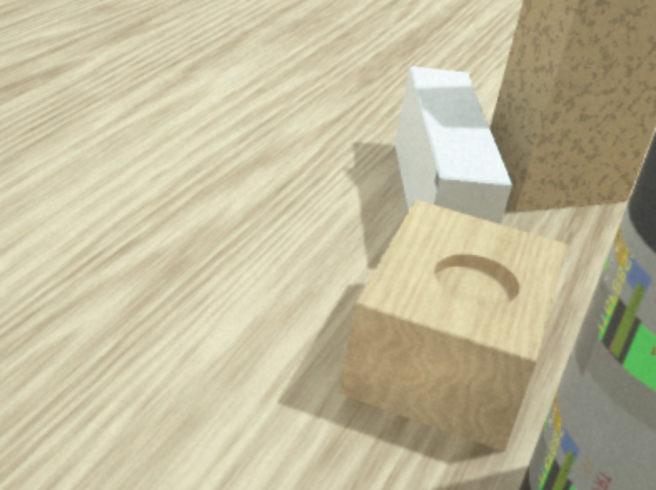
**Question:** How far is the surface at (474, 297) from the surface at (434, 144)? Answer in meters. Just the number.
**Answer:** 0.087

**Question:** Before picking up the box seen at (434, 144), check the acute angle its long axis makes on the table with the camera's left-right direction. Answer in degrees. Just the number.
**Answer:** 88

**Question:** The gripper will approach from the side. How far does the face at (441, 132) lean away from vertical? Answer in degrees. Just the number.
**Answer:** 90

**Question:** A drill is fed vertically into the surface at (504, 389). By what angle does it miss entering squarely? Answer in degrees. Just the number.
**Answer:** 90

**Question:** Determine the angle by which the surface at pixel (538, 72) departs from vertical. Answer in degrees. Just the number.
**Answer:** 0

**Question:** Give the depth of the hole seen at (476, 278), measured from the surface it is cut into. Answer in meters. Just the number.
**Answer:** 0.005

